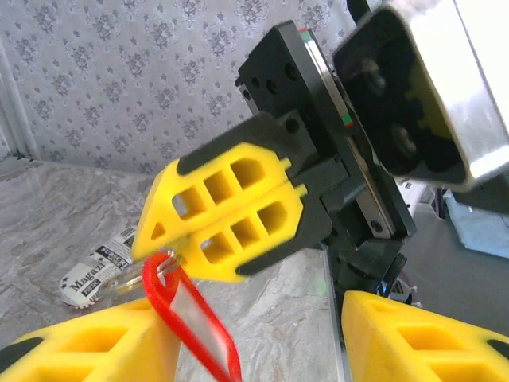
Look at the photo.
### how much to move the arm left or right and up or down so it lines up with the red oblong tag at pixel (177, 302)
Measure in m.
Left 0.023 m; up 0.008 m

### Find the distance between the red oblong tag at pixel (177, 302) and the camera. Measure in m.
0.085 m

